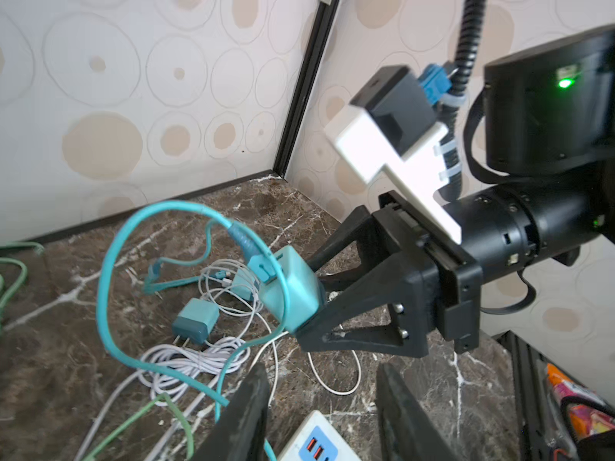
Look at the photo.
For the jaws to point directly at the white power strip at pixel (316, 442), the camera frame direction is down.
The estimated depth of the teal plug at pixel (306, 292) from the camera is 6 in.
Along where the gripper points, the separation between its tips and the white power strip at pixel (316, 442) is 4 in.
